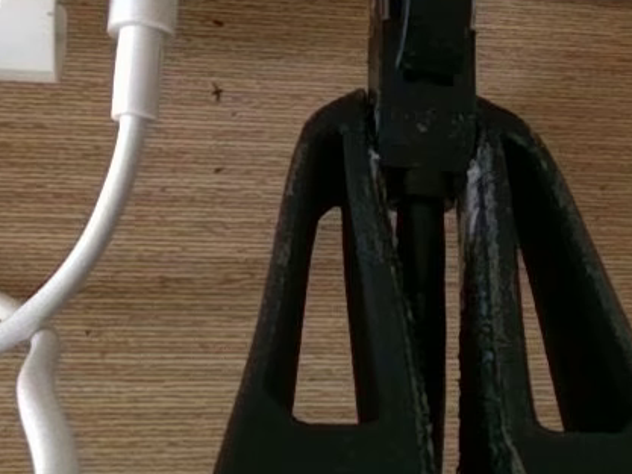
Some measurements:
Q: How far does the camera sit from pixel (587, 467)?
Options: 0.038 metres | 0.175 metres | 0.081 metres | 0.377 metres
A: 0.081 metres
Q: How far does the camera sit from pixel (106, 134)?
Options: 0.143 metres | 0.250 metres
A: 0.143 metres
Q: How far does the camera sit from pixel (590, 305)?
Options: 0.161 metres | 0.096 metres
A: 0.096 metres
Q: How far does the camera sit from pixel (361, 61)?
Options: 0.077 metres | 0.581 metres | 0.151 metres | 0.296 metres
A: 0.151 metres
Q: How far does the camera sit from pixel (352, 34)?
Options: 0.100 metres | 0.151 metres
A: 0.151 metres
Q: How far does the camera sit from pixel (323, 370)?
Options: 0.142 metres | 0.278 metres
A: 0.142 metres
